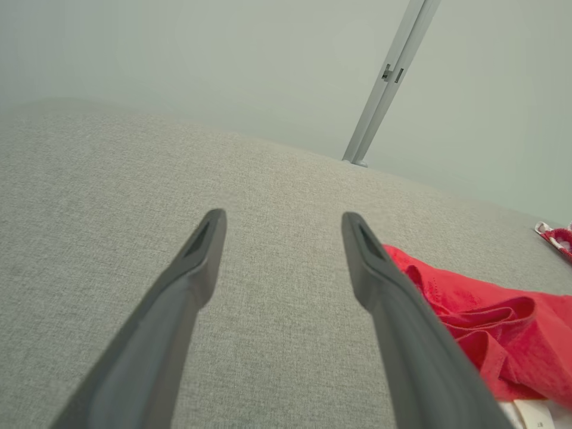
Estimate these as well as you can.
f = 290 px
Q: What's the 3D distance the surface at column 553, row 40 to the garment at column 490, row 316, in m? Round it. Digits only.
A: 0.82
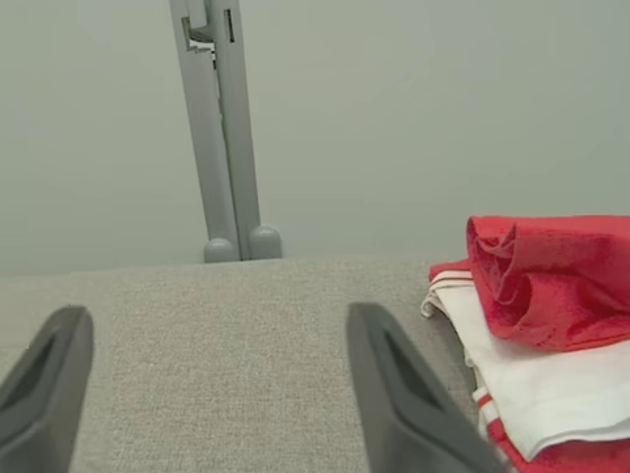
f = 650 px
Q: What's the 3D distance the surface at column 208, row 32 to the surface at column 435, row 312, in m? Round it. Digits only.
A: 0.44
